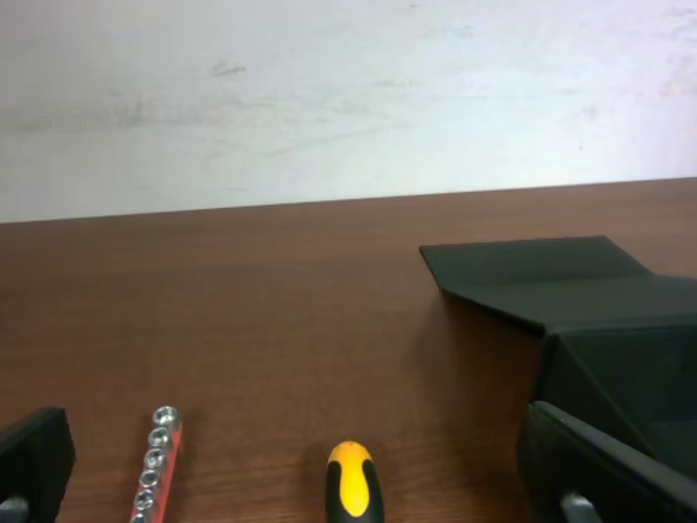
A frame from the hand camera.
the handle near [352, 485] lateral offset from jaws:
2.8 centimeters to the right
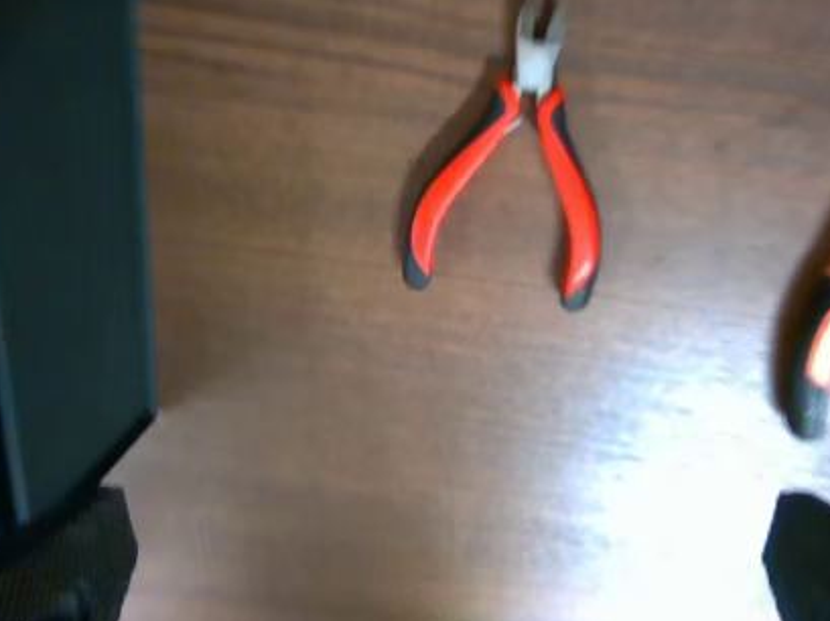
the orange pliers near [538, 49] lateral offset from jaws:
2.9 centimeters to the right
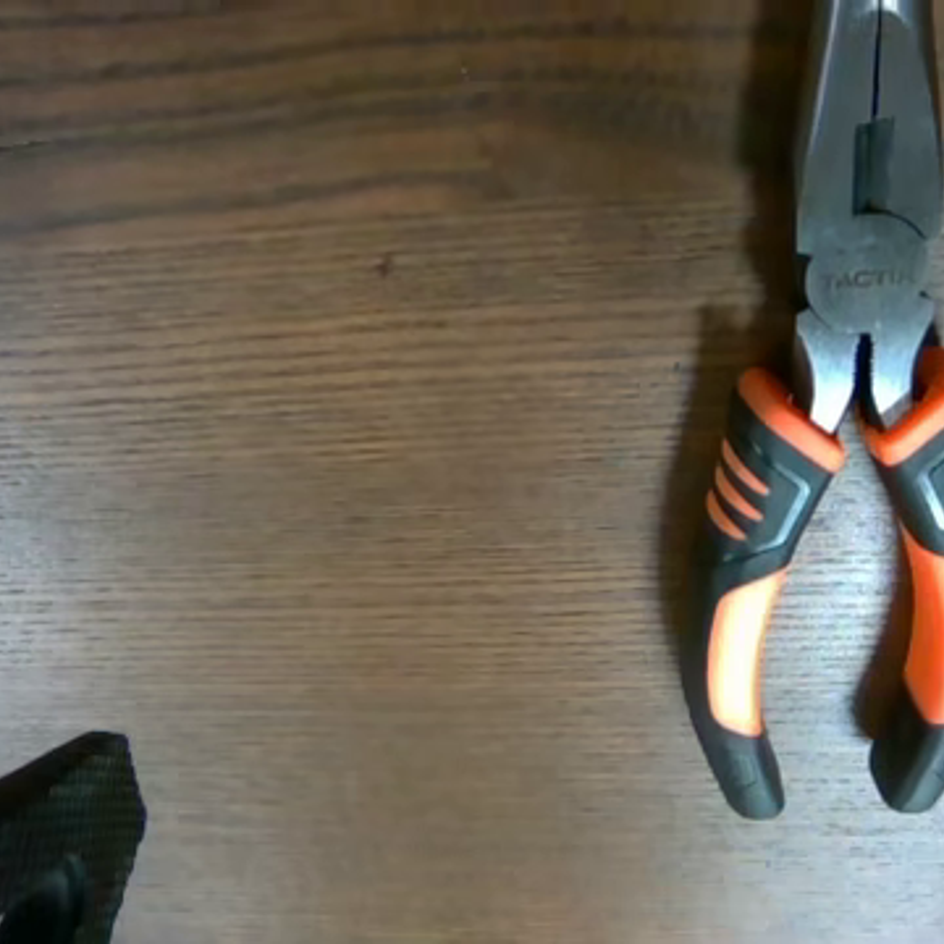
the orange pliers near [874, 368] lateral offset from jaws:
4.6 centimeters to the right
